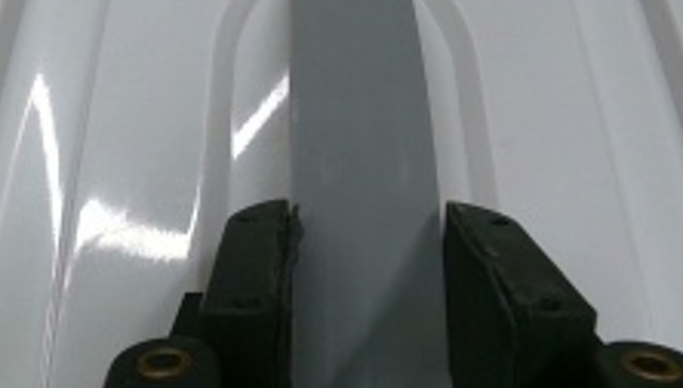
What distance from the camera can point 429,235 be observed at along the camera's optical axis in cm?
11.3

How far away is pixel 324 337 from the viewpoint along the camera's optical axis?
98 millimetres

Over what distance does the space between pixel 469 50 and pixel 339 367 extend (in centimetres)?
10.9

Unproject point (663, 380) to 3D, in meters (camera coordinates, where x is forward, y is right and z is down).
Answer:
(0.069, 0.033, 0.019)

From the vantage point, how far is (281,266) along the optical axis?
0.284 feet

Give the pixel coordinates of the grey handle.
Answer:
[358,133]

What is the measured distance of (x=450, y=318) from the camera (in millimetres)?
99

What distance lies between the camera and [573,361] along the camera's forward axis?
7.6cm

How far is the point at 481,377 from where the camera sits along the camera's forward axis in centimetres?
8.5

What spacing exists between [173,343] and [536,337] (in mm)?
41

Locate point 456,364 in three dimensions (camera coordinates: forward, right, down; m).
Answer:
(0.095, 0.016, 0.024)

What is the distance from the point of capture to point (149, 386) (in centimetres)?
6.6

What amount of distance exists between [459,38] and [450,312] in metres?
0.101

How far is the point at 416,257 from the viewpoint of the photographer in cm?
11.0
